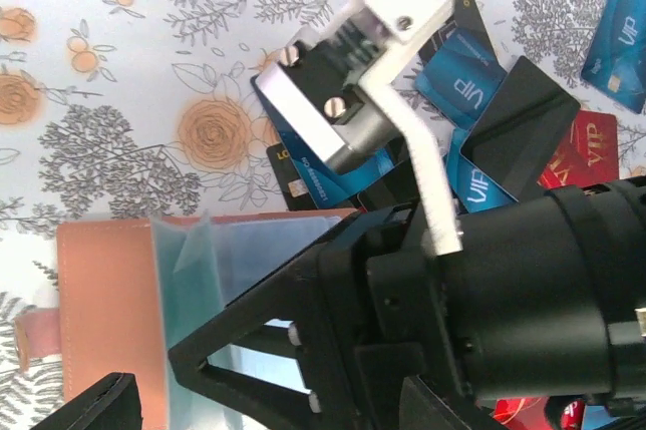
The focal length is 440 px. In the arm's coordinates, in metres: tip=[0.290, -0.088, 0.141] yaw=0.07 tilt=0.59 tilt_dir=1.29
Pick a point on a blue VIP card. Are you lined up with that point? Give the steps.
Blue VIP card: at (627, 44)
Spot straight below the gripper: (215, 333)
Offset right in the image: about 0.287 m
Offset up in the image: about 0.189 m
Image right, in the arm's axes = (cos(yaw), sin(yaw)) = (cos(0.07), sin(0.07)) = (0.998, 0.070)
Image up, in the arm's axes = (-sin(yaw), cos(yaw)) = (-0.070, 0.998)
Move = offset right * image right + offset up * image up = 0.287 * (0.998, 0.070) + 0.189 * (-0.070, 0.998) = (0.273, 0.209) m
Goal = tip + move = (0.290, -0.088) + (0.273, 0.209) = (0.563, 0.121) m
Length of the move = sqrt(0.273^2 + 0.209^2) = 0.344 m
Lined up (within 0.02 m)? 0.344 >= 0.02, so no
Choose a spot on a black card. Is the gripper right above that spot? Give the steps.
Black card: at (521, 127)
Spot straight below the gripper: (215, 333)
Offset right in the image: about 0.194 m
Offset up in the image: about 0.123 m
Image right, in the arm's axes = (cos(yaw), sin(yaw)) = (cos(0.07), sin(0.07)) = (0.998, 0.070)
Image up, in the arm's axes = (-sin(yaw), cos(yaw)) = (-0.070, 0.998)
Move = offset right * image right + offset up * image up = 0.194 * (0.998, 0.070) + 0.123 * (-0.070, 0.998) = (0.185, 0.136) m
Goal = tip + move = (0.290, -0.088) + (0.185, 0.136) = (0.475, 0.048) m
Length of the move = sqrt(0.185^2 + 0.136^2) = 0.230 m
Lined up (within 0.02 m)? 0.230 >= 0.02, so no
